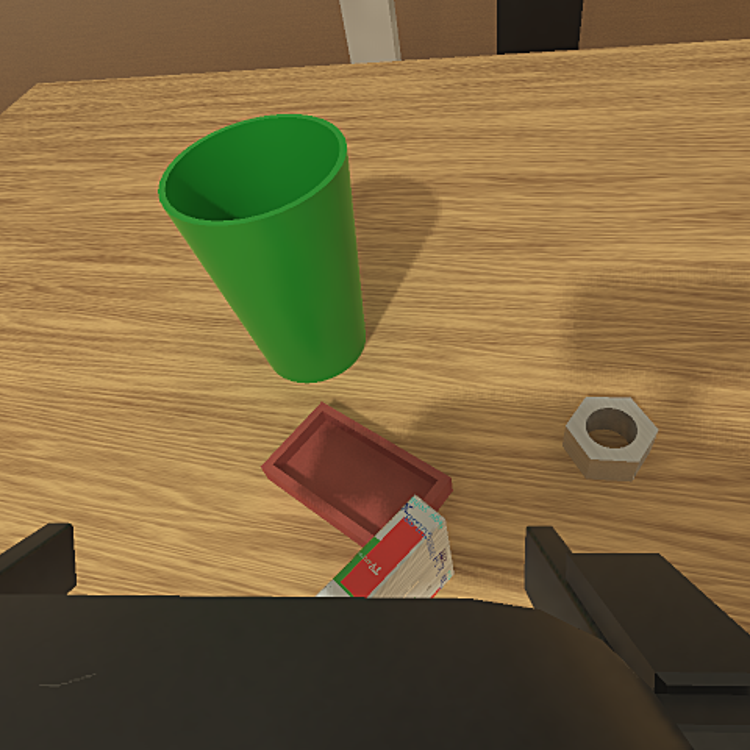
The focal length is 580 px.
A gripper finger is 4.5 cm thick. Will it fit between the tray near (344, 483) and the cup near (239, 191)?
no
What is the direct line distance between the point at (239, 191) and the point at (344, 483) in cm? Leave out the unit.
15.1
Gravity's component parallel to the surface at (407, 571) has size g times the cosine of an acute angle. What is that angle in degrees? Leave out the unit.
1
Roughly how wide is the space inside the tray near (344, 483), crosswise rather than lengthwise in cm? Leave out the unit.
3.6
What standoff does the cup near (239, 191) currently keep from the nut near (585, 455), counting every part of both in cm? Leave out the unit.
11.3
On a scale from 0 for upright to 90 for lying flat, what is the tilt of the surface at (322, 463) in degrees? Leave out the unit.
90
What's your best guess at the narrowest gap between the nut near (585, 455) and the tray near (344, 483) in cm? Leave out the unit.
5.4
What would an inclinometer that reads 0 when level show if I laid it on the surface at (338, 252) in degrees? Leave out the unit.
84
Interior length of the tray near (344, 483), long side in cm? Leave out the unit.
6.9
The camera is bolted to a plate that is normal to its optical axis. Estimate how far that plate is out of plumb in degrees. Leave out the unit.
50
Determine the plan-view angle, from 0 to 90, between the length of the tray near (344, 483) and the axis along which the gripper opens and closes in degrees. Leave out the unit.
38
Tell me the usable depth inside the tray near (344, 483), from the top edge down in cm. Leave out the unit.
0.8
